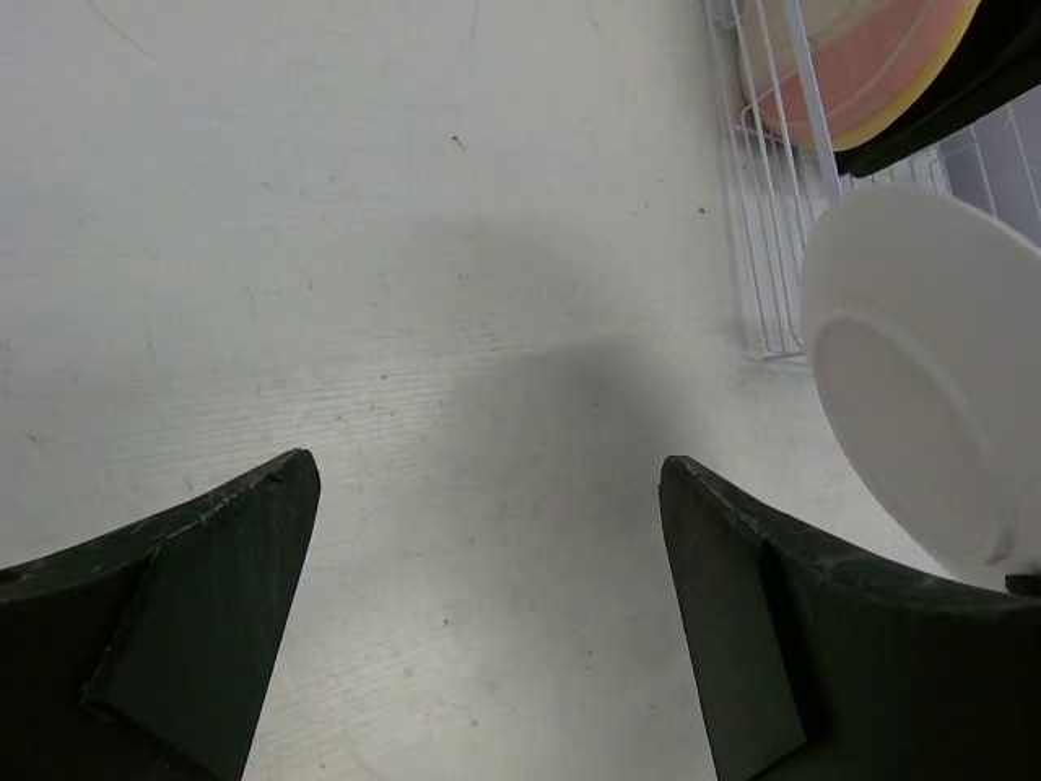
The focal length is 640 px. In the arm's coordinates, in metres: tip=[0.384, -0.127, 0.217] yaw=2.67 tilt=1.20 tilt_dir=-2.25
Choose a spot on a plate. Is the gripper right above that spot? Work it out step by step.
Plate: at (919, 288)
Where the gripper would land: (310, 522)
Offset right in the image ≈ 0.148 m
Offset up in the image ≈ 0.068 m
Image right, in the arm's axes = (cos(yaw), sin(yaw)) = (cos(2.67), sin(2.67)) = (-0.891, 0.454)
Image up, in the arm's axes = (-sin(yaw), cos(yaw)) = (-0.454, -0.891)
Move = offset right × image right + offset up × image up = 0.148 × (-0.891, 0.454) + 0.068 × (-0.454, -0.891) = (-0.163, 0.007) m
New position = tip + move = (0.384, -0.127) + (-0.163, 0.007) = (0.221, -0.120) m
Distance to move = √((-0.163)² + 0.007²) = 0.163 m
Lined up (within 0.02 m)? 0.163 ≥ 0.02, so no
